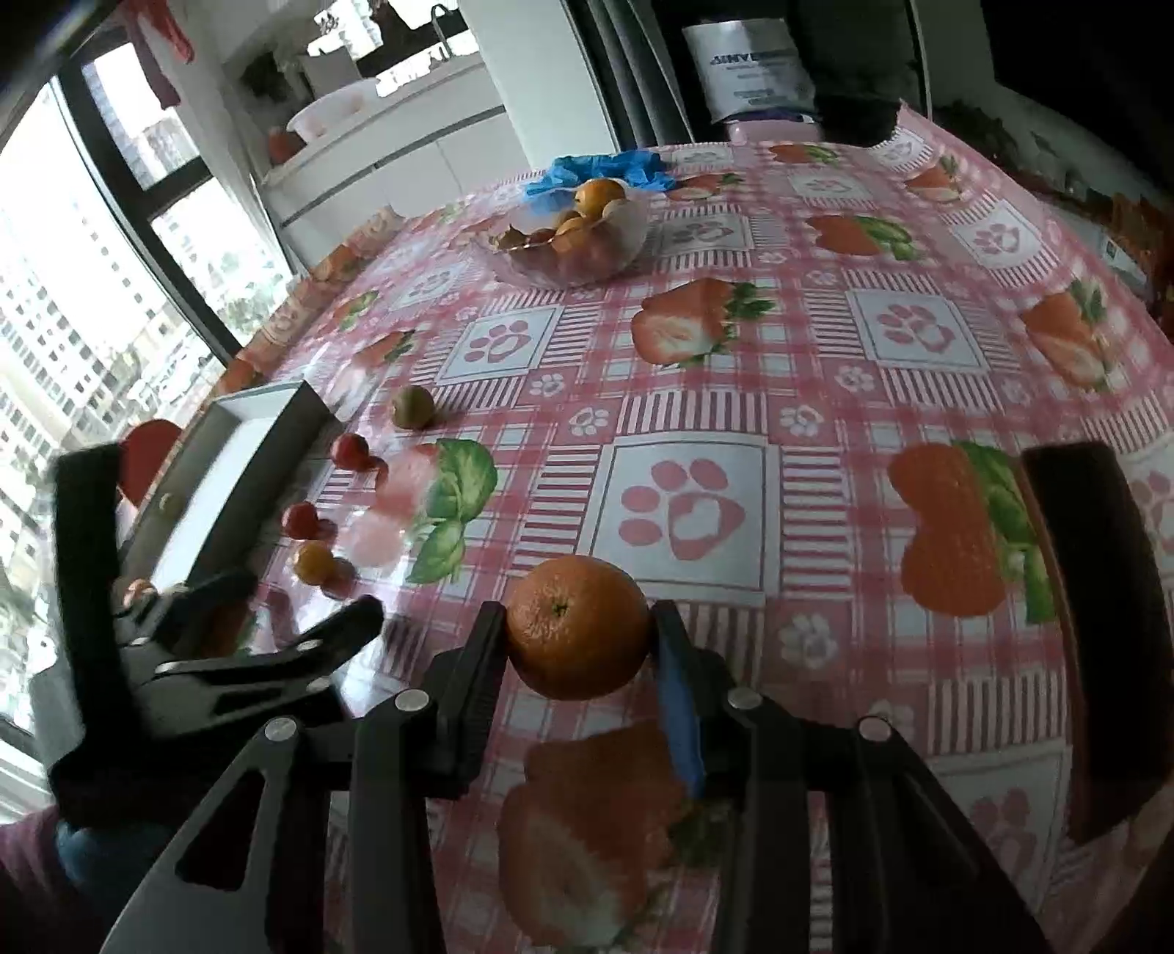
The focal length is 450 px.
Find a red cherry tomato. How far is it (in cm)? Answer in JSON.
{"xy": [299, 521], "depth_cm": 22.4}
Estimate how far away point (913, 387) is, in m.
0.165
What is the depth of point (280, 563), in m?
0.233
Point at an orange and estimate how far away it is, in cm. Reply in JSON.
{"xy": [577, 617], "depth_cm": 10.0}
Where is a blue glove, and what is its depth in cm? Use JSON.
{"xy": [637, 166], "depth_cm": 39.6}
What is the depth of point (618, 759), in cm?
12.6
